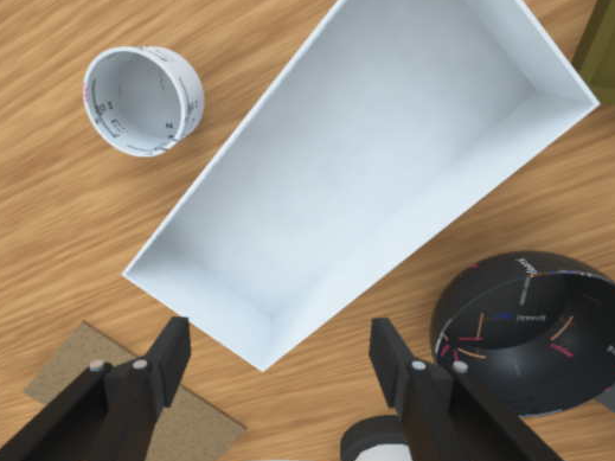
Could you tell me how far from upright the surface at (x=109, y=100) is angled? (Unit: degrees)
1

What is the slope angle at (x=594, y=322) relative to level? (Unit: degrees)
67

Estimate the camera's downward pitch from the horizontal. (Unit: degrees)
64

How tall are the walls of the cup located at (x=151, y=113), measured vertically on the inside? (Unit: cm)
3.3

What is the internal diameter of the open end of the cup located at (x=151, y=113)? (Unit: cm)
4.8

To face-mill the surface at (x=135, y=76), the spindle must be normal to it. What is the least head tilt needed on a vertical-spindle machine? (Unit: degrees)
0

